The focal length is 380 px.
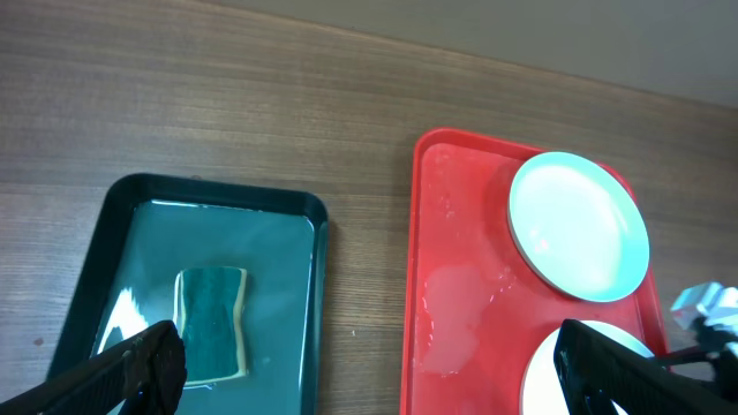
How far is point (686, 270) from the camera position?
1.536ft

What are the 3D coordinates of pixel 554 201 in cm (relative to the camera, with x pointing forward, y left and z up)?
(45.5, -22.5, 0.9)

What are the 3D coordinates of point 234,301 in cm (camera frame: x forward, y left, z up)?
(31.0, 11.2, -7.7)

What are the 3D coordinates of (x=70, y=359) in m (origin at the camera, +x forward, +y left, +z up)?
(0.269, 0.218, -0.109)

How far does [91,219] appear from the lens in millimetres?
333

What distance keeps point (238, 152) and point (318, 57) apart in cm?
16.6

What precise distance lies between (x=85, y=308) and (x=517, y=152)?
1.521 ft

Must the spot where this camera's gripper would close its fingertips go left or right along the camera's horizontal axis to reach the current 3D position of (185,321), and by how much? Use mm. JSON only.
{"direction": "left", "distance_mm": 145}

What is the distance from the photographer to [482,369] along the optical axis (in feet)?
1.177

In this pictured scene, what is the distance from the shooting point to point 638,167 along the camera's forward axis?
1.702 ft

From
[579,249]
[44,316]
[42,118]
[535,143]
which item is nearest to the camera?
[44,316]

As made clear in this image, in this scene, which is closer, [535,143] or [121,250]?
[121,250]

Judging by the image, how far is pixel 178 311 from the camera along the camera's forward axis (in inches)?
11.80

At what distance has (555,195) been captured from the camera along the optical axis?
45.9 centimetres

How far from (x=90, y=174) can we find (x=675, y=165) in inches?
28.83

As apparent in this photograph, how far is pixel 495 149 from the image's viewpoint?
0.462 meters

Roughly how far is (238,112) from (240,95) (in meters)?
0.023

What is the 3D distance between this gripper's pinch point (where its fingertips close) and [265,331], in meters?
0.260

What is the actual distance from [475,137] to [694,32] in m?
0.334

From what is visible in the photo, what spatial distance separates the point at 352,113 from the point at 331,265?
185mm

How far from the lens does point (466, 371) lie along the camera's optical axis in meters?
0.355

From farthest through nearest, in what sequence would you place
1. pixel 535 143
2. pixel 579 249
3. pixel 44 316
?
pixel 535 143 → pixel 579 249 → pixel 44 316

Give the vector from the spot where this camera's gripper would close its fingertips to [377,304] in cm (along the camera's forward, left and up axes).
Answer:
(26.8, -0.8, -5.9)

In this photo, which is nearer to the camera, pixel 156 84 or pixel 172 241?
pixel 172 241

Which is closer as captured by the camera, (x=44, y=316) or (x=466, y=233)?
(x=44, y=316)

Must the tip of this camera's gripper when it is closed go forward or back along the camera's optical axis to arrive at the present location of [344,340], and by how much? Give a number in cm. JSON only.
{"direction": "forward", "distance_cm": 24.8}

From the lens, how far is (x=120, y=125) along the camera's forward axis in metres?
0.374
